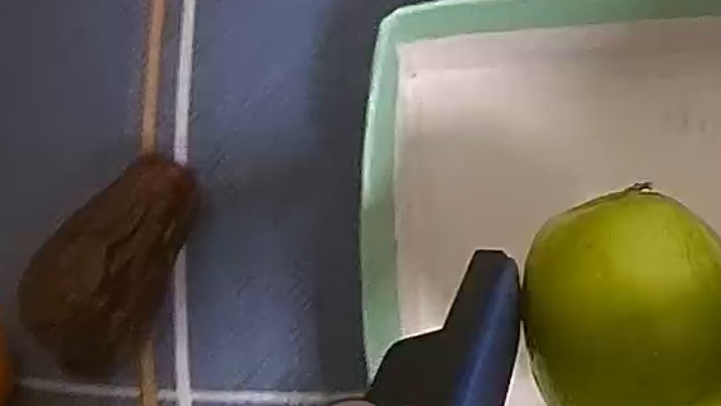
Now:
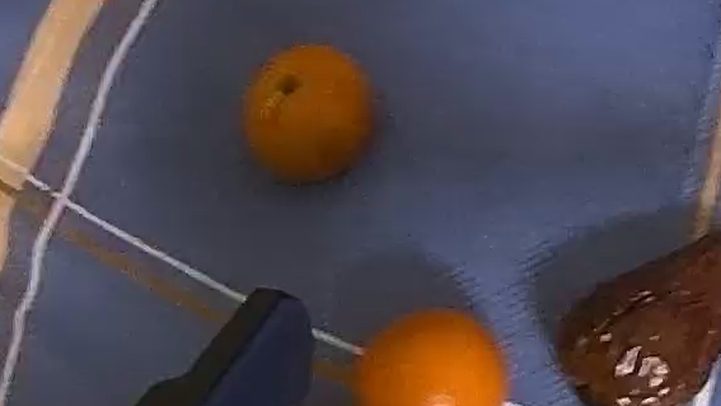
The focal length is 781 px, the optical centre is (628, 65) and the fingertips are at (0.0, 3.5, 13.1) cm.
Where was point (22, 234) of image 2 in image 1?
out of view
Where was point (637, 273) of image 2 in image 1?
[75, 216]
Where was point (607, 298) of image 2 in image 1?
[49, 248]
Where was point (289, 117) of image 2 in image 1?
out of view
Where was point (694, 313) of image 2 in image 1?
[119, 243]
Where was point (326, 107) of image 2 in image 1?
out of view
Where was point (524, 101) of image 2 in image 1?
out of view
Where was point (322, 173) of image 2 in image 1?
out of view
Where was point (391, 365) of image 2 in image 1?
out of view
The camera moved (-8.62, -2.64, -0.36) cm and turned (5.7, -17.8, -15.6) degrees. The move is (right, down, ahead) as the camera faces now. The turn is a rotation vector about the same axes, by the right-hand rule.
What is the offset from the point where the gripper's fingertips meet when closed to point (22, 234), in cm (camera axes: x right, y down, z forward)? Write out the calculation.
Match in image 1: out of view, so can't triangulate
Depth by eye ~ 19.1 cm
Right of the camera ~ -19.5 cm
Down from the camera ~ 5.4 cm
Offset = (right, down, depth) - fingertips = (-19.5, 5.4, 19.1) - (0.0, 3.5, 13.1) = (-19.5, 1.9, 6.0) cm
Would the fingertips close on that exact spot? no
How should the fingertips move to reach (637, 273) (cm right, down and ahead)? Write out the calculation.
Match in image 1: (75, 216)
Lens distortion: too large to triangulate
Depth by eye ~ 17.4 cm
Right of the camera = (x - centre x) * depth / focal length = (637 - 628) * 17.4 / 781 = 0.2 cm
Down from the camera = (y - centre y) * depth / focal length = (273 - 65) * 17.4 / 781 = 4.6 cm
Offset = (right, down, depth) - fingertips = (0.2, 4.6, 17.4) - (0.0, 3.5, 13.1) = (0.2, 1.1, 4.3) cm
Would the fingertips close on that exact spot? no
